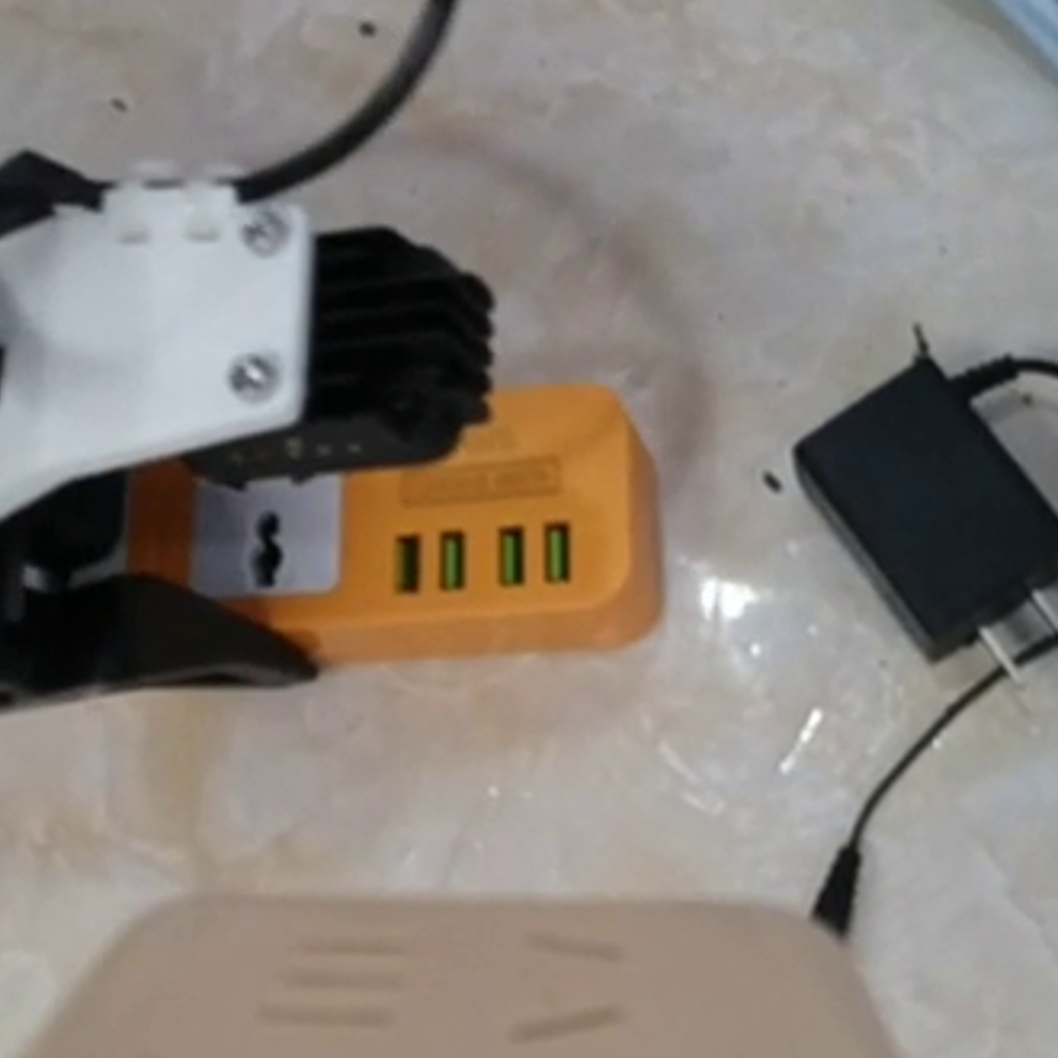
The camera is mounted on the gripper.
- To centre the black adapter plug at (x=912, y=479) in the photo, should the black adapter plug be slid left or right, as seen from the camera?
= left
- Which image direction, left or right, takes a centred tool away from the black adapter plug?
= left
